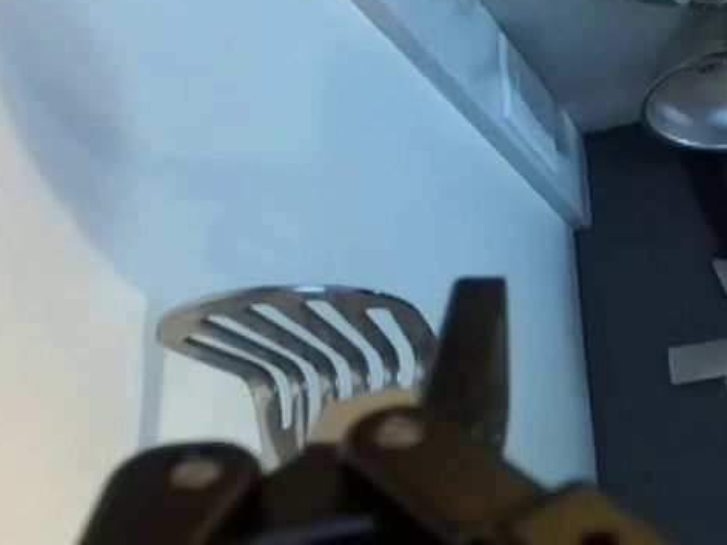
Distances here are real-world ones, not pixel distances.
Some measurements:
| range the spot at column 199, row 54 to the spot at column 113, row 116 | 8cm |
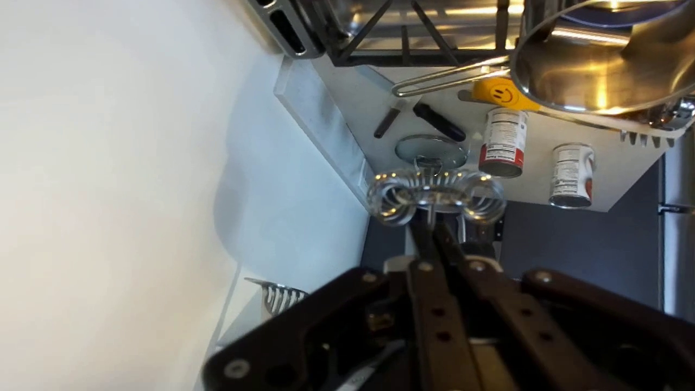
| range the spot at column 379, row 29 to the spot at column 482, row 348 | 58cm |
